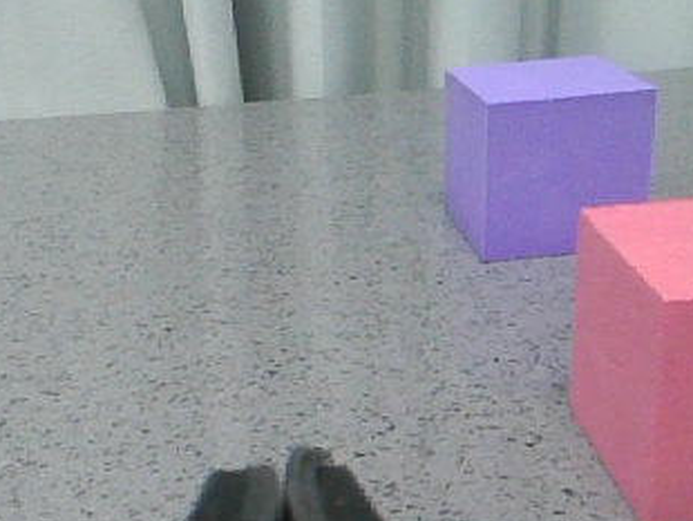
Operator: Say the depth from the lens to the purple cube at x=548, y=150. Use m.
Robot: about 0.393 metres
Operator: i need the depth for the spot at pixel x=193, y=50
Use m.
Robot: about 0.633 metres
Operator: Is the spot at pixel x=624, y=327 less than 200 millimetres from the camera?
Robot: no
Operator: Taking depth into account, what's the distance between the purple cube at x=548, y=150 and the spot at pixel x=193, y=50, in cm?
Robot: about 30.0 centimetres
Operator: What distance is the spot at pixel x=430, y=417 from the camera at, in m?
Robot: about 0.306 metres
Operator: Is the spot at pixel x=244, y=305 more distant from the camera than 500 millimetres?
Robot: no
